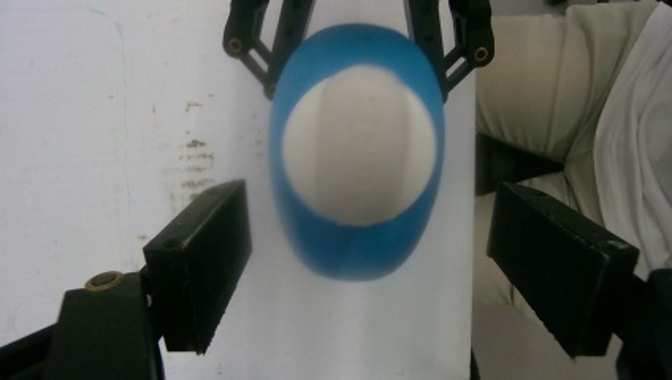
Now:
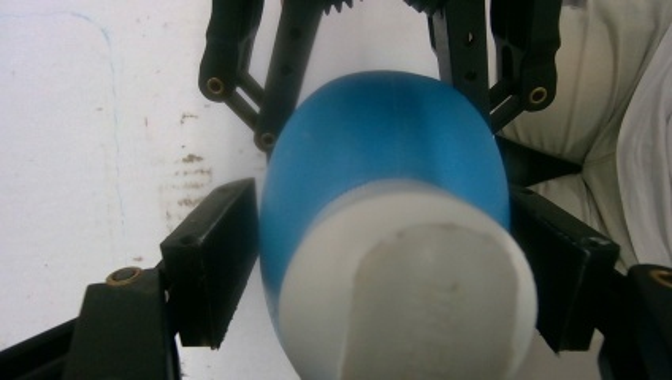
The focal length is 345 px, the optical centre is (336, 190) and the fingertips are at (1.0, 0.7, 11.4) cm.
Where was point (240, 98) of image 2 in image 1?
[252, 60]
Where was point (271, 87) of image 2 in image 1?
[277, 48]
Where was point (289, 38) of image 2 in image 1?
[292, 8]
